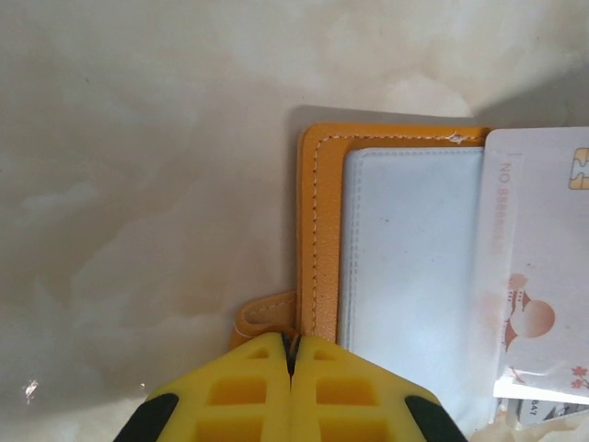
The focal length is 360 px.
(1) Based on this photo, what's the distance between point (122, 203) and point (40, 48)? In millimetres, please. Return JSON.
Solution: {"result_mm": 32}
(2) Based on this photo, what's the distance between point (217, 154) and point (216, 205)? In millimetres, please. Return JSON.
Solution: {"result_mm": 12}
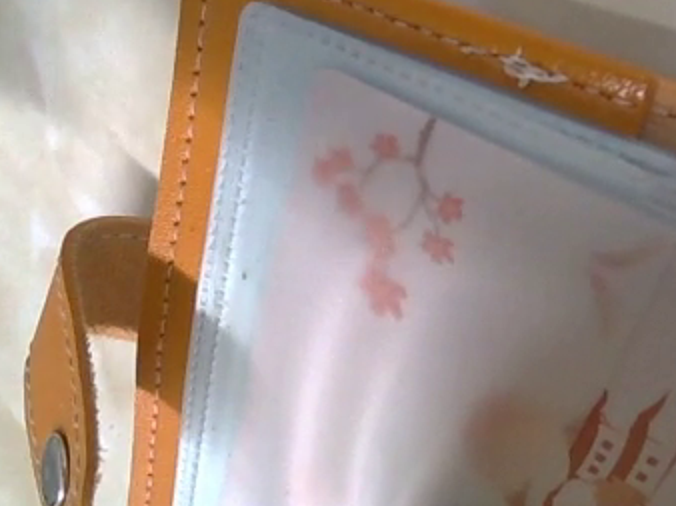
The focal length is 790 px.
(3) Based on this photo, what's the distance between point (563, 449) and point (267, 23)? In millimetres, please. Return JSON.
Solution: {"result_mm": 56}
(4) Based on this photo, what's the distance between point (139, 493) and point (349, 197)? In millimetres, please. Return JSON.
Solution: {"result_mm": 69}
